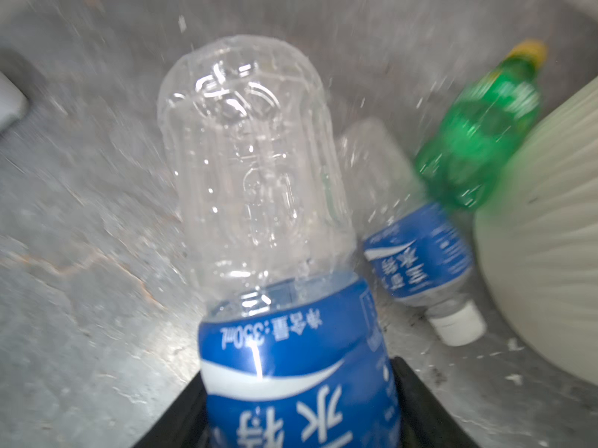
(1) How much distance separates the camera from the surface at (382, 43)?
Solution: 26.7 cm
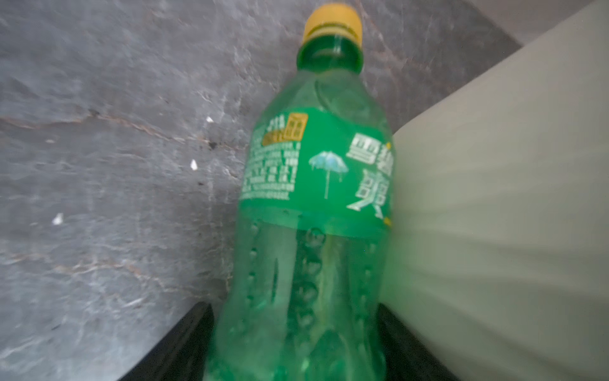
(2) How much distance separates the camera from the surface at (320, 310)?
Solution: 6.0 cm
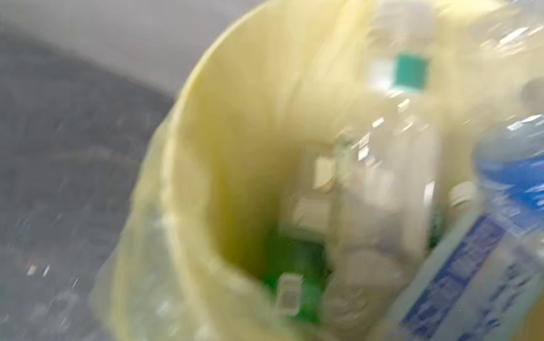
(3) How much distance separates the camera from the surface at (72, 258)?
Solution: 46.6 cm
